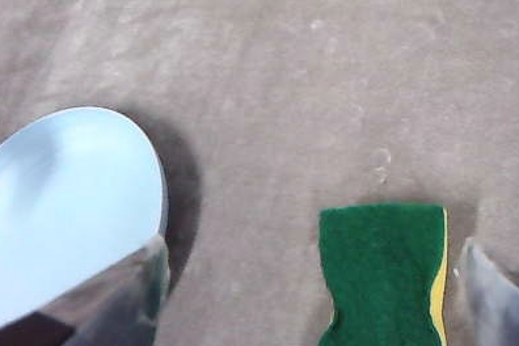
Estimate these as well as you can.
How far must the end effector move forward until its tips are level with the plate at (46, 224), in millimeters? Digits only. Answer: 266
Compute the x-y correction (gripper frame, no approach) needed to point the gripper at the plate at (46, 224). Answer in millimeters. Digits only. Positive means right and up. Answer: (-196, -139)
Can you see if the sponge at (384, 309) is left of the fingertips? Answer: No
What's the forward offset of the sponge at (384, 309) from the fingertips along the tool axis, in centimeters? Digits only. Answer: 11.9
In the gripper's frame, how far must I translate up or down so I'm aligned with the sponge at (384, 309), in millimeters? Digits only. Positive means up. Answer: -104
